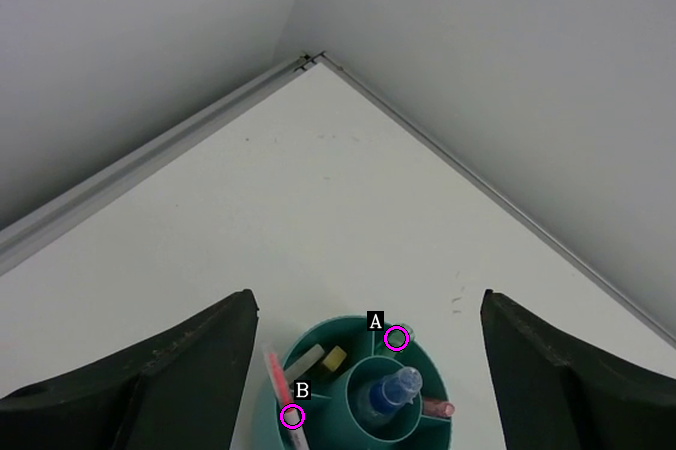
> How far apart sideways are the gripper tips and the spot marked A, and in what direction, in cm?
1.4 centimetres to the right
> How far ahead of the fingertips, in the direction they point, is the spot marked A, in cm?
11.2 centimetres
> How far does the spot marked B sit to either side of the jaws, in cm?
6.0 centimetres to the left
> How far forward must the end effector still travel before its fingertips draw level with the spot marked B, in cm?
3.6 centimetres
